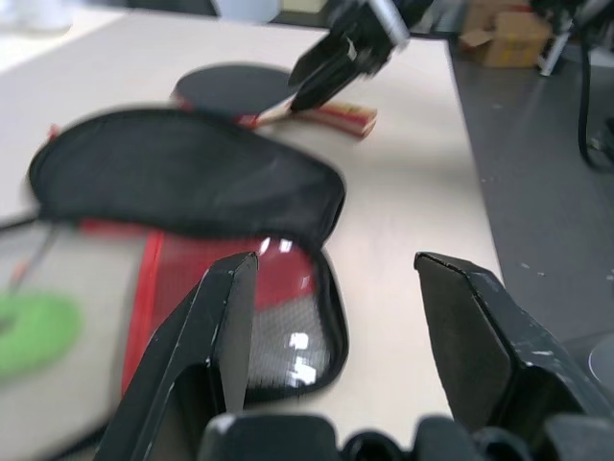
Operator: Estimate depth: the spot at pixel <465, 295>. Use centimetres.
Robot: 7.6 centimetres.
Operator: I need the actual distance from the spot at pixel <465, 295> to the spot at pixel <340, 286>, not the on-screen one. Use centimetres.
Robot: That's roughly 18.6 centimetres.
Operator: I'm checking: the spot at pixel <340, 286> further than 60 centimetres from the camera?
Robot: no
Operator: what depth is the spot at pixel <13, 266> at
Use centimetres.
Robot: Looks like 26.1 centimetres.
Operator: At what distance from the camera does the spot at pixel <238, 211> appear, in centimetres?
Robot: Looks like 29.7 centimetres.
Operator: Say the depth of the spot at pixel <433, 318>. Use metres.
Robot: The spot at pixel <433, 318> sits about 0.096 metres away.
